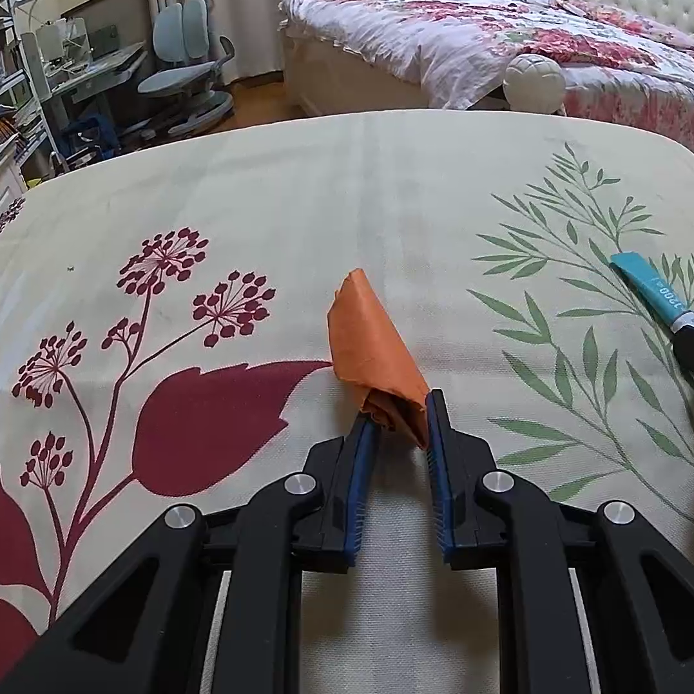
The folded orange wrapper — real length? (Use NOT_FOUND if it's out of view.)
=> Roughly 51 mm.
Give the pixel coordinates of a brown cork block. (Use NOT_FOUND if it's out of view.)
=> NOT_FOUND
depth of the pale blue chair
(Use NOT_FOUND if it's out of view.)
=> Close to 1672 mm.
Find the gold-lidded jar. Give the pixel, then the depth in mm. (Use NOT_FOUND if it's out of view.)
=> NOT_FOUND
